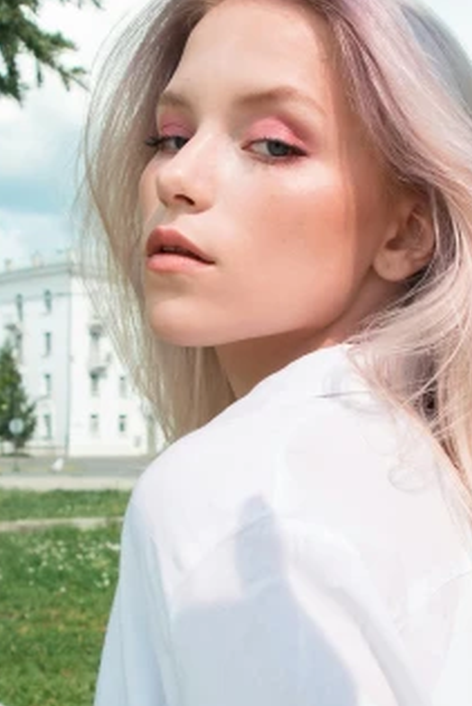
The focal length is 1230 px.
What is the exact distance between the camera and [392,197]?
1247 millimetres

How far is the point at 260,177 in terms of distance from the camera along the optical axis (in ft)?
3.87

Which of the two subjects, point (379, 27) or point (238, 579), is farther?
point (379, 27)

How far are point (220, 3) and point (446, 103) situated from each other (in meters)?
0.27

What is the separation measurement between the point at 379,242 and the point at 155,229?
234 mm

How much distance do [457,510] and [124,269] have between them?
2.37 feet

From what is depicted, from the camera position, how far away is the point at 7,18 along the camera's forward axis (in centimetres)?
442

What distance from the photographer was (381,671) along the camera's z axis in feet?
2.70

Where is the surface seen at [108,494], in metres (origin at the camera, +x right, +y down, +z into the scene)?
(-1.75, 1.98, 17.20)

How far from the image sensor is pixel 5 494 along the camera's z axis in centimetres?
1810

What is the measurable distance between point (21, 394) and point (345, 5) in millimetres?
60639

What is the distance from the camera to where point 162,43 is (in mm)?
1517

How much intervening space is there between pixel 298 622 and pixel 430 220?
0.57 metres

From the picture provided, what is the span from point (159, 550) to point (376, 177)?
527mm

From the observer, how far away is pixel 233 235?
1.15 metres

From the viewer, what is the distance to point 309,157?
3.92ft

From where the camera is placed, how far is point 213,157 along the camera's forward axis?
118cm

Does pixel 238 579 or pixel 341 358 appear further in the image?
pixel 341 358

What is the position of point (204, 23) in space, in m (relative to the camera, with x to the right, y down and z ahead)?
(-0.03, -0.34, 1.29)

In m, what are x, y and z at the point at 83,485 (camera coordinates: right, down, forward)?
(-2.79, 2.47, 22.94)
